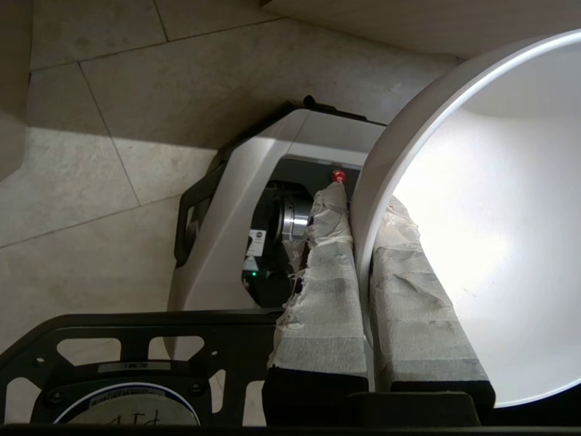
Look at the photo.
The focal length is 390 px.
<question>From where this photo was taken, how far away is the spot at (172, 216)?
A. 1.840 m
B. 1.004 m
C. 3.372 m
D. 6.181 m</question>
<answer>B</answer>
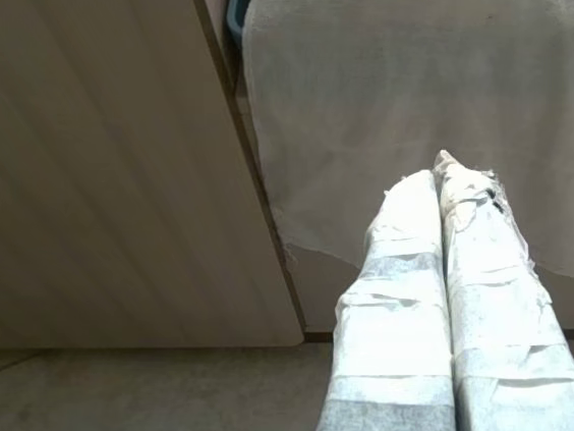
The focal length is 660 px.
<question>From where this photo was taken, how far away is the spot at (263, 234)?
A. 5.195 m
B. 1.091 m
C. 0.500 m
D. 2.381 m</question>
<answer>C</answer>
